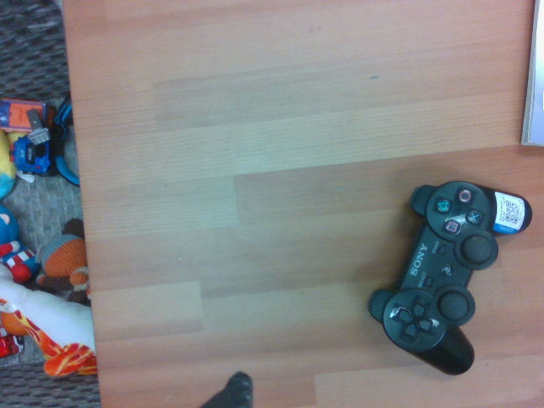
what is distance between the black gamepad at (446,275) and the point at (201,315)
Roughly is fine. 20 cm
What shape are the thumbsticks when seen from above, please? Round
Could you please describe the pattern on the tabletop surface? The tabletop has a light wood grain pattern made up of plank-like strips.
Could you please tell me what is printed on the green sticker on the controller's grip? The sticker on the grip is actually mostly white with some blue, and it has a QR-style code printed on it.
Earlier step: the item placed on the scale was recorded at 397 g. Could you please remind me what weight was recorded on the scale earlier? 397 g
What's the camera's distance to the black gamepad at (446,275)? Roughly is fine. 39 cm
